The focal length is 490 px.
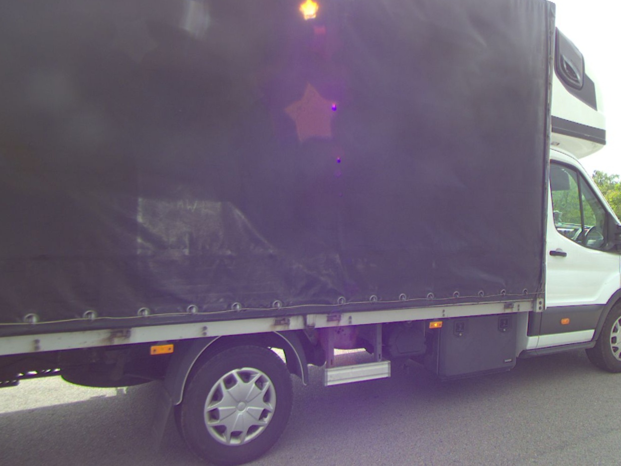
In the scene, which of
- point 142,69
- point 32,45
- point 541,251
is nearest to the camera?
point 32,45

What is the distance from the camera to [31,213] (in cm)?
227

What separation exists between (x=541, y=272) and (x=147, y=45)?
3.51 meters

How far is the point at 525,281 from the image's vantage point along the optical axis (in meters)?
4.05

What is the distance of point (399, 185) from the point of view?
128 inches

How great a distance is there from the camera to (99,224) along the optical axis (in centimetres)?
241

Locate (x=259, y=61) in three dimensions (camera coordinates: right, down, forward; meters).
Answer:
(-0.27, -0.89, 2.64)

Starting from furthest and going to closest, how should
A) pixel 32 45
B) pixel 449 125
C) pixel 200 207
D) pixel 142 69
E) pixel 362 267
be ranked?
pixel 449 125 > pixel 362 267 > pixel 200 207 > pixel 142 69 > pixel 32 45

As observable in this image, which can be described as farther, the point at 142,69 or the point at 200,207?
the point at 200,207

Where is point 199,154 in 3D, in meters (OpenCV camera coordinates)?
(-0.58, -0.40, 2.62)

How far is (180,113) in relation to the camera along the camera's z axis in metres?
2.58

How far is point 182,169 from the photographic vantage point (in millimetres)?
2564

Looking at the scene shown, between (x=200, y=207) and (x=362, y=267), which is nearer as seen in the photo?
(x=200, y=207)

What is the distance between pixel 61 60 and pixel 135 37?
0.35 metres

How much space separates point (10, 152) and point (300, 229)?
144 cm

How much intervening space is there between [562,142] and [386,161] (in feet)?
7.02

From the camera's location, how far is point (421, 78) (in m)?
3.16

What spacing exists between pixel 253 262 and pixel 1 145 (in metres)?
1.25

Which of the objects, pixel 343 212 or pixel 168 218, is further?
pixel 343 212

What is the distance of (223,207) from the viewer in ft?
8.83

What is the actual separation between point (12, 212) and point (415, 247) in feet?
7.46

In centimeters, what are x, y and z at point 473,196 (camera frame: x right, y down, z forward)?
(118, -25, 346)

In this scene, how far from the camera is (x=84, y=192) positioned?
2.36 m
